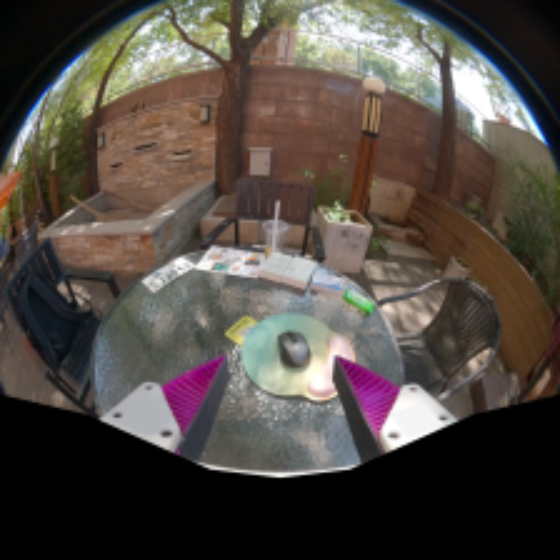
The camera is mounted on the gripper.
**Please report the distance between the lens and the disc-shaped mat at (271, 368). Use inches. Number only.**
16.6

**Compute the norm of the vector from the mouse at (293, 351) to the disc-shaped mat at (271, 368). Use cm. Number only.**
6.0

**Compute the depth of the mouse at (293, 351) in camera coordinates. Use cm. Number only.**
42.0

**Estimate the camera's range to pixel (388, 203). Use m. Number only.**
3.176

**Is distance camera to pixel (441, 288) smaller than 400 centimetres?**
Yes

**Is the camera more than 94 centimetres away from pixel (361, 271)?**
Yes

